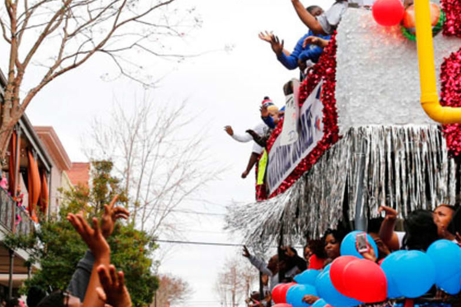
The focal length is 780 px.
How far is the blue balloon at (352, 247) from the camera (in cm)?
601.2
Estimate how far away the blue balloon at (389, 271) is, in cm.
536.3
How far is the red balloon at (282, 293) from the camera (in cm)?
892.2
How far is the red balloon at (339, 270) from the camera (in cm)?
548.4
